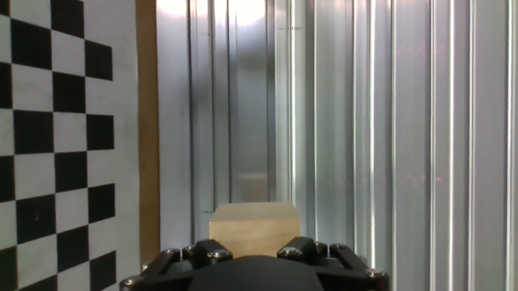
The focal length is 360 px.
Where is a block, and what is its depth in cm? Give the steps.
Pixel: (254, 226)
Edge pixels: (209, 230), (298, 228)
Size in the image = √((298 - 209)² + (230 - 228)²) = 89 px
True size ≈ 4.4 cm
Depth = focal length × true size / size in the image = 360 × 4.4 / 89 = 17.8 cm
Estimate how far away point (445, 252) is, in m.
0.372
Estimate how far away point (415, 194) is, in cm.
37.1
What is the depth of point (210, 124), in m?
0.371
